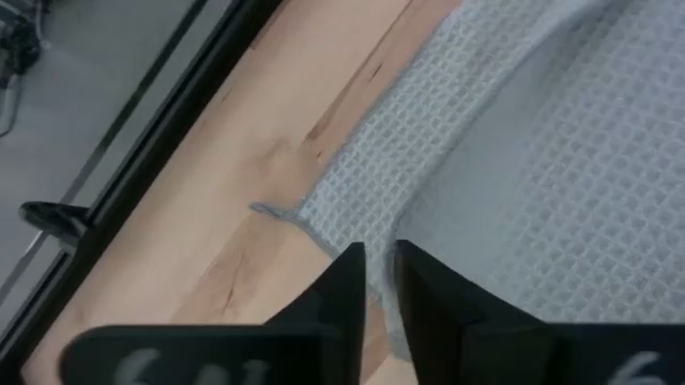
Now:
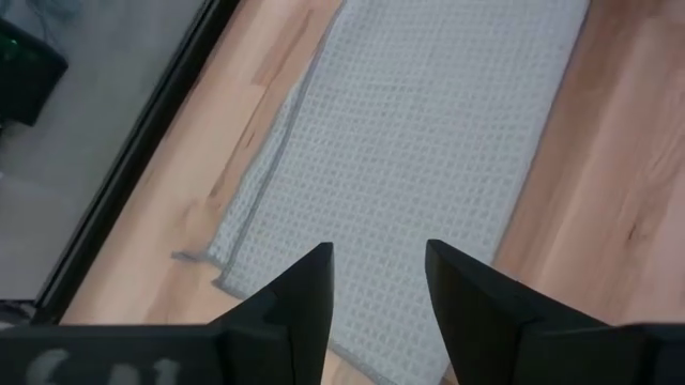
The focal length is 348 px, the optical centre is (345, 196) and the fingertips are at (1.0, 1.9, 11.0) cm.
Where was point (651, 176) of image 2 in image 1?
out of view
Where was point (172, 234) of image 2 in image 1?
[252, 177]
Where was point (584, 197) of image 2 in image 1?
out of view
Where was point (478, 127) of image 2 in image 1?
out of view
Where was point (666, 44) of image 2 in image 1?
out of view
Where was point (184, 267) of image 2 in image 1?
[265, 222]
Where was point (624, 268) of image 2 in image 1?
out of view
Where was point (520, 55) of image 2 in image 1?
out of view
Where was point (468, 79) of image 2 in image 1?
out of view
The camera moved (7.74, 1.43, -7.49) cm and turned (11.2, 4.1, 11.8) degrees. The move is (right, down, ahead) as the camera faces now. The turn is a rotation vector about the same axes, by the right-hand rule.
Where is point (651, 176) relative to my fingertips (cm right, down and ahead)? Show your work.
Same point in image 1: out of view, so can't triangulate
Depth ≈ 19.8 cm
Right of the camera ≈ 17.6 cm
Down from the camera ≈ -1.1 cm
From the fingertips = (right, down, depth) − fingertips = (17.6, -1.1, 19.8) − (1.0, 1.9, 11.0) = (16.6, -3.0, 8.8) cm
Between the fingers? no
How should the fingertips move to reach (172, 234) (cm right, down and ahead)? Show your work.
Same point in image 1: (252, 177)
Lens distortion: small
Corrected for the turn = (252, 177) rotated by (-11.2, -4.1, -11.8) degrees = (228, 268)
Disparity in x = 228 − 172 = 56 px
Pixels from centre = 228 − 345 = -117 px
Depth = (focal length × move right − pixels from centre × move ahead) / disparity = (348 × 7.74 − (-117) × (-7.49)) / 56 = (2693.52 − 876.33) / 56 = 1817.19 / 56 = 32.4 cm
Right of the camera ≈ -16.3 cm
Down from the camera ≈ 3.6 cm
From the fingertips = (right, down, depth) − fingertips = (-16.3, 3.6, 32.4) − (1.0, 1.9, 11.0) = (-17.3, 1.7, 21.4) cm
Between the fingers? no
